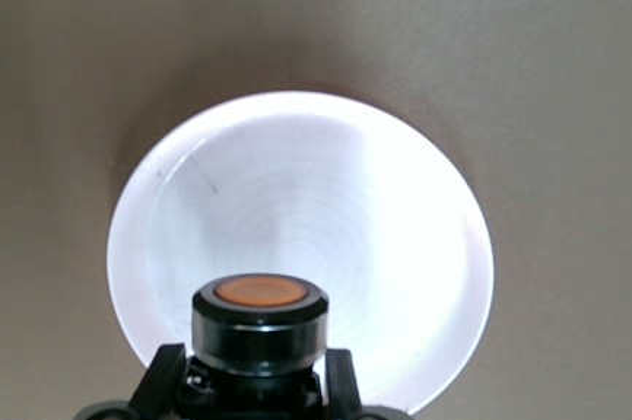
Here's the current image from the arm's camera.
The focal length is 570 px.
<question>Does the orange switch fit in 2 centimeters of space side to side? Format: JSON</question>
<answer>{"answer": false}</answer>
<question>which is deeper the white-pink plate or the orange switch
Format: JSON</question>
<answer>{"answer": "white-pink plate"}</answer>
